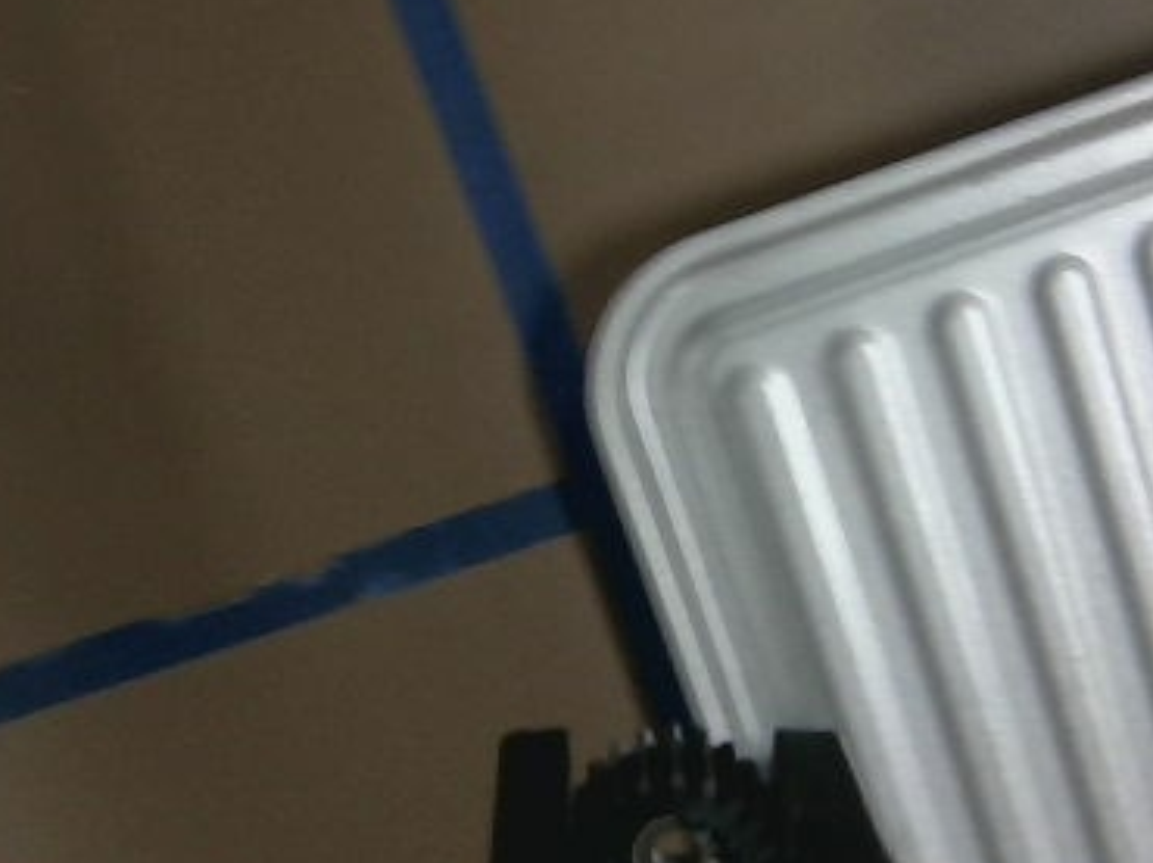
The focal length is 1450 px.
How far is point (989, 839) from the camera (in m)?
0.273
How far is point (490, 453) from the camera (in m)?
0.258
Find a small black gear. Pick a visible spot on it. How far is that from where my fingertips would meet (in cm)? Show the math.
Where the fingertips would meet: at (670, 821), depth ~ 16.0 cm
Small black gear: at (671, 827), depth ~ 13.8 cm
Ahead = object depth - fingertip depth = 13.8 - 16.0 = -2.2 cm
Right of the fingertips ~ -0.2 cm
Down from the fingertips ~ -0.7 cm
Straight-line distance = sqrt(ahead**2 + right**2 + down**2) = sqrt((-2.2)**2 + (-0.2)**2 + (-0.7)**2) = 2.3 cm
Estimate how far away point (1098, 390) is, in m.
0.264
